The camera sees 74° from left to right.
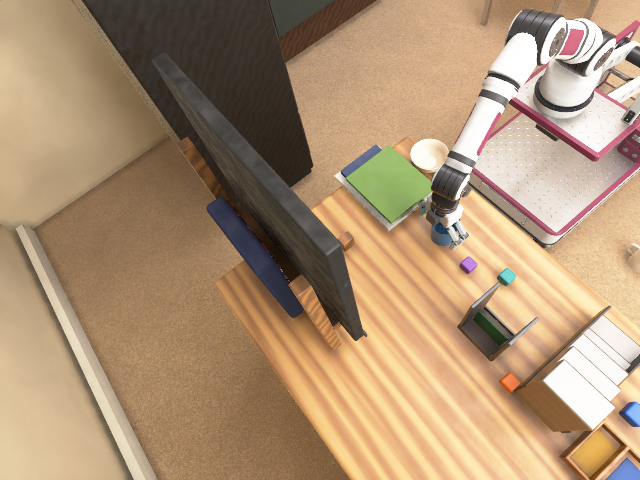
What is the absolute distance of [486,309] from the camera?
1.133 m

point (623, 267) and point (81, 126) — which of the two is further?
point (81, 126)

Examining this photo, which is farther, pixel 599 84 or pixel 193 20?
pixel 599 84

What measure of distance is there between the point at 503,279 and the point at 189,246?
1611 mm

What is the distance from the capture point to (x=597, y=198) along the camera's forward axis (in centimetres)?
177.3

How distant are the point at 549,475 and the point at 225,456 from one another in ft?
4.213

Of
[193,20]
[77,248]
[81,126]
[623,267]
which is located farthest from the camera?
[77,248]

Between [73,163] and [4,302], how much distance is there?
0.838 m

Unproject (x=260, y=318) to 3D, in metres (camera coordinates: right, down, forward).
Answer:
(-0.172, 0.227, 1.236)

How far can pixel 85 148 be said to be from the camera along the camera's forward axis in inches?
90.67

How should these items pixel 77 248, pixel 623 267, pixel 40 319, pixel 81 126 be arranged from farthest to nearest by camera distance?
pixel 77 248
pixel 81 126
pixel 40 319
pixel 623 267

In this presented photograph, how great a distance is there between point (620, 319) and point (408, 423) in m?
0.604

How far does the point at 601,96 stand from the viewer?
4.409ft

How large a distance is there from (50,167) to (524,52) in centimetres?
229.7

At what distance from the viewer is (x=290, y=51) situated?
259.1 cm

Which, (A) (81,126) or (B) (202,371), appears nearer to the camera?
(B) (202,371)

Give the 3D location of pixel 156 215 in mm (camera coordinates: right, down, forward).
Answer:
(-902, -135, 2360)

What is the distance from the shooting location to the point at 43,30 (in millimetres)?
1804

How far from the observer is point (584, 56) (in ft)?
3.602

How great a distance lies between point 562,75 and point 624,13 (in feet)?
5.926

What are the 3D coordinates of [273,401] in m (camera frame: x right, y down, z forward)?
(-0.202, 0.701, 1.857)

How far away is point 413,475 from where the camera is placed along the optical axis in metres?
1.017

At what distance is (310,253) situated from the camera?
2.191ft
